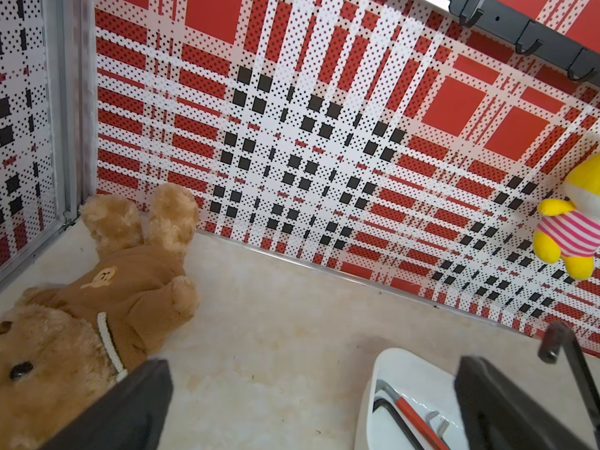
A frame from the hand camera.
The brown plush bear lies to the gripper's left.
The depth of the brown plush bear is 0.26 metres.
